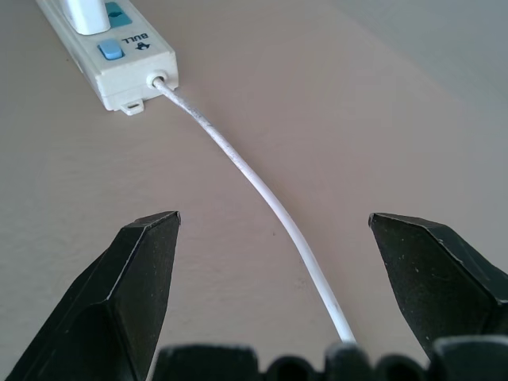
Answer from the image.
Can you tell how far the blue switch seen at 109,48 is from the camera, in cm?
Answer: 22.6 centimeters
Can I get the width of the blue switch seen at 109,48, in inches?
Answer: 0.6 inches
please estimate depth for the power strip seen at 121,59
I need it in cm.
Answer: 22.6 centimeters
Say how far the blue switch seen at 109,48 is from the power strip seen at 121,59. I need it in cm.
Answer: 1.2 centimeters
